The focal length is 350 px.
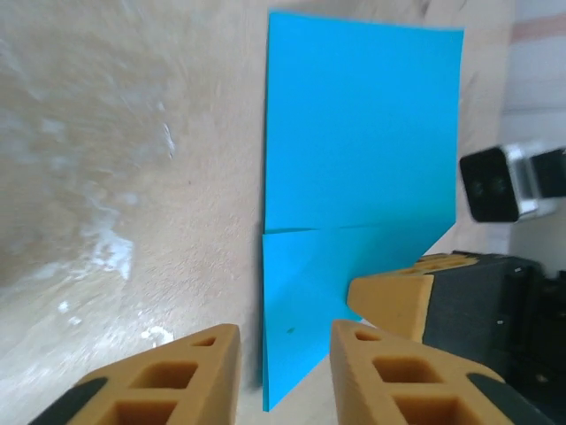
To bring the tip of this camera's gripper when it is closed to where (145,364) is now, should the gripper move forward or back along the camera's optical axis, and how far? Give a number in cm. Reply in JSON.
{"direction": "back", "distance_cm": 2.4}

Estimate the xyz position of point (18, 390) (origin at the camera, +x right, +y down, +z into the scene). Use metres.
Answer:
(-0.079, 0.055, 0.103)

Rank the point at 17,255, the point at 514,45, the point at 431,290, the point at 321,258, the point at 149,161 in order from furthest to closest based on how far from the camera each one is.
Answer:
the point at 514,45, the point at 321,258, the point at 431,290, the point at 149,161, the point at 17,255

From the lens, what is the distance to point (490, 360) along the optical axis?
0.156m

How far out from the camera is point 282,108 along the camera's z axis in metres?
0.168

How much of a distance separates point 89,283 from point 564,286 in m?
0.194

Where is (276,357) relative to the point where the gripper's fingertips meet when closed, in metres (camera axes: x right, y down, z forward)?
(-0.002, 0.040, 0.079)

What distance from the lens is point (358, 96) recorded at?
18.3cm

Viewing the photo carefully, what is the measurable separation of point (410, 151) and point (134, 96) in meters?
0.145

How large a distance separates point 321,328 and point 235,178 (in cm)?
8.9

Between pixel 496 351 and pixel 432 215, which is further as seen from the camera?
pixel 432 215

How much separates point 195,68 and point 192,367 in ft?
0.351

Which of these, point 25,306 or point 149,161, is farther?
point 149,161

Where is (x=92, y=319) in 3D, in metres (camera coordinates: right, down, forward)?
(-0.064, 0.037, 0.117)

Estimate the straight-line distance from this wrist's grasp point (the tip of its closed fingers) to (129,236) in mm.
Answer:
66

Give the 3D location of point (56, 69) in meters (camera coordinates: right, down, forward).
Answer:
(-0.065, -0.041, 0.099)

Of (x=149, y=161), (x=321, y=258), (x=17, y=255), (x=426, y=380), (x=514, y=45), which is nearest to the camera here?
(x=426, y=380)

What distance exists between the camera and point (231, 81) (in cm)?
14.5

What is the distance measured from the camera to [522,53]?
1.654 feet

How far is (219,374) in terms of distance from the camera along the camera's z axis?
0.228 feet

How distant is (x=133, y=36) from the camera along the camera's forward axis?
0.113 metres

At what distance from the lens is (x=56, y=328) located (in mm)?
109

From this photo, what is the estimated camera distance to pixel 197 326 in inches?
5.92

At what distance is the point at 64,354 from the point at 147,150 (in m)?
0.073

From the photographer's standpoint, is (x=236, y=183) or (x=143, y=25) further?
(x=236, y=183)

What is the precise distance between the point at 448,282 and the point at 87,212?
14.6 centimetres

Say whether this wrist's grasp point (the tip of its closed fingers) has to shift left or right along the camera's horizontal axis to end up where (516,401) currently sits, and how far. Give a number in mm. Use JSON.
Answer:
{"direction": "right", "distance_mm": 37}
